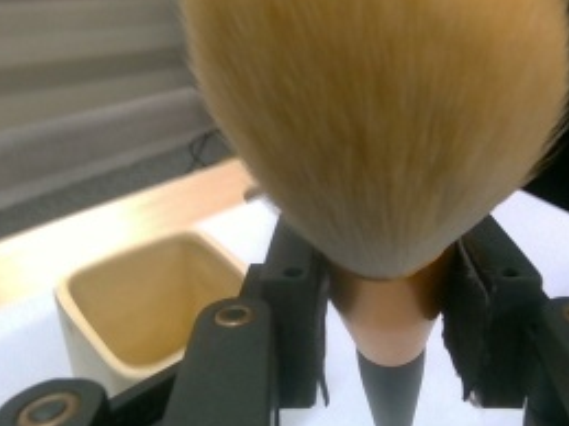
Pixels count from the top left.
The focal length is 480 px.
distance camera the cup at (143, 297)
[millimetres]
280 millimetres.
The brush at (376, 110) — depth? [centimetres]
5.6 centimetres.
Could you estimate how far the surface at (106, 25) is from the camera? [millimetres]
1433 millimetres.
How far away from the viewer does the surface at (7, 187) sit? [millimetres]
1525 millimetres.
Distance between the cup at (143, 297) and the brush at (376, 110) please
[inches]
9.8 inches.
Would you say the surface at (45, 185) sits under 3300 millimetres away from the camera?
Yep.
